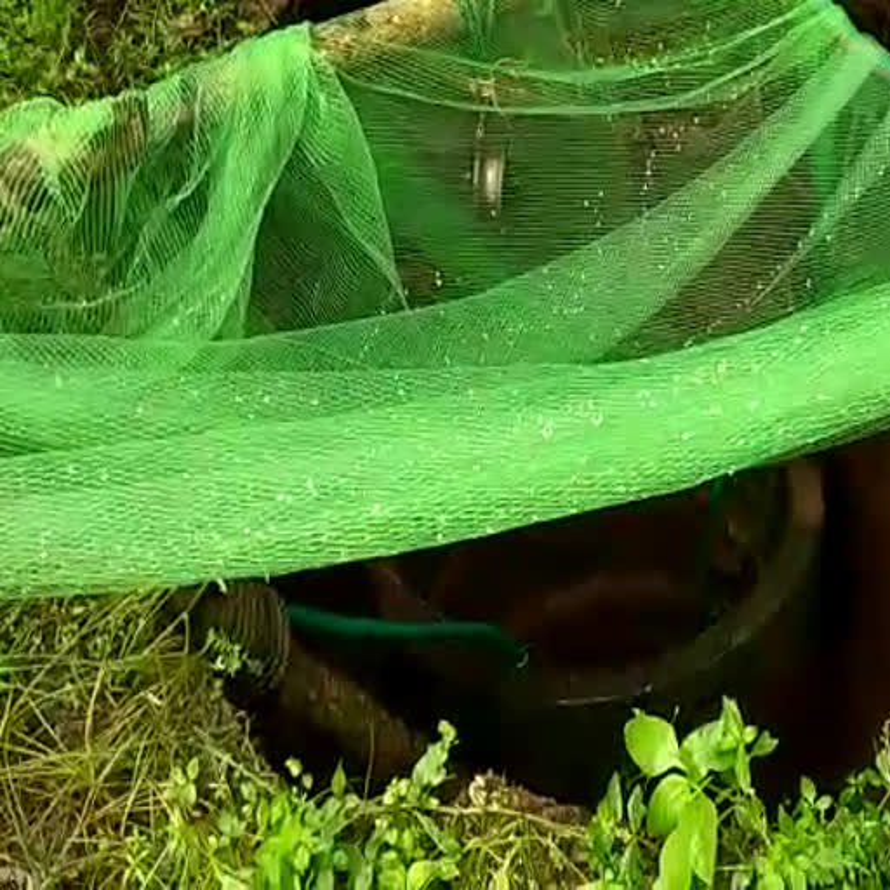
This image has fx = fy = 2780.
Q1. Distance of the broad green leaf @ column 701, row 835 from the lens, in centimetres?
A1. Around 342.8 centimetres

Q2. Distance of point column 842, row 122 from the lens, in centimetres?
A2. Around 374.1 centimetres

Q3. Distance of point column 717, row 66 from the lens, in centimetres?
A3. Around 384.8 centimetres

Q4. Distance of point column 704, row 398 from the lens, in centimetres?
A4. Around 305.9 centimetres

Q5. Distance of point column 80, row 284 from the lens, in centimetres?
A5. Around 358.4 centimetres

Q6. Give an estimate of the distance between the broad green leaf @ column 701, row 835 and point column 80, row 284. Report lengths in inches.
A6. Around 42.0 inches

